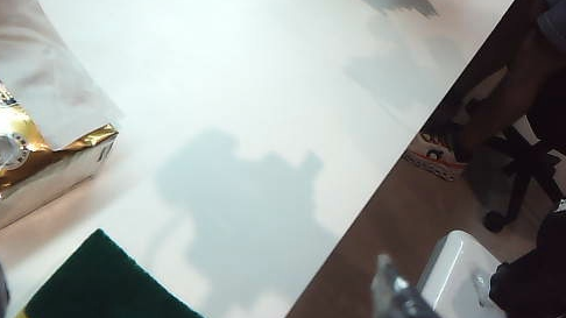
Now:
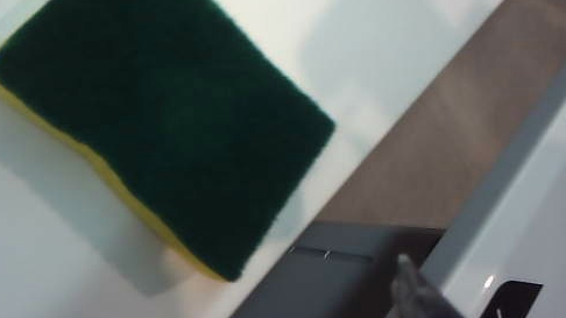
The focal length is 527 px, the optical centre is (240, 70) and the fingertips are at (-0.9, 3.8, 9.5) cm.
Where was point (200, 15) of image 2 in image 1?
[130, 273]
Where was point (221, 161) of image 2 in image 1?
out of view
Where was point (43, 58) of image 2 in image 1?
[49, 304]
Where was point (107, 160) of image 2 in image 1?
out of view
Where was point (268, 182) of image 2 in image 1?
out of view
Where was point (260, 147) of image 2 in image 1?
out of view
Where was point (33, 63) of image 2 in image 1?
[44, 307]
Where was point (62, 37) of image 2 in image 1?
[58, 292]
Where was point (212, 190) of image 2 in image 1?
out of view
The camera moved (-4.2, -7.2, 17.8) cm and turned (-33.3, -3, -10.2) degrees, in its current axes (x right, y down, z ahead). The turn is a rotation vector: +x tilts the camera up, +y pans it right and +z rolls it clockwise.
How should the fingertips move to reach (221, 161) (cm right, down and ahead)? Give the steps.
In image 1: out of view, so can't triangulate
Estimated depth: about 17.3 cm
Right of the camera = (x - centre x) * depth / focal length = (221 - 240) * 17.3 / 527 = -0.6 cm
Down from the camera = (y - centre y) * depth / focal length = (161 - 70) * 17.3 / 527 = 3.0 cm
Offset = (right, down, depth) - fingertips = (-0.6, 3.0, 17.3) - (-0.9, 3.8, 9.5) = (0.3, -0.8, 7.8) cm
Would the fingertips close on that exact spot? no
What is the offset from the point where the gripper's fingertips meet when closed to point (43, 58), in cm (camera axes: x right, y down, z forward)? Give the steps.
In image 1: (49, 304)
Lens distortion: small
Corrected for the turn = (49, 304) rotated by (33.3, 3, 10.2) degrees = (81, -49)
Disparity in y = -49 - 58 = -107 px
Pixels from centre = -49 - 70 = -119 px
Depth = (focal length * move down - pixels from centre * move ahead) / disparity = (527 * (-7.2) - (-119) * 17.8) / (-107) = (-3794.4 - (-2118.2)) / (-107) = -1676.2 / (-107) = 15.7 cm
Right of the camera = (x - centre x) * depth / focal length = (43 - 240) * 15.7 / 527 = -5.9 cm
Down from the camera = (y - centre y) * depth / focal length = (58 - 70) * 15.7 / 527 = -0.4 cm
Offset = (right, down, depth) - fingertips = (-5.9, -0.4, 15.7) - (-0.9, 3.8, 9.5) = (-5.0, -4.2, 6.2) cm
Would the fingertips close on that exact spot? no
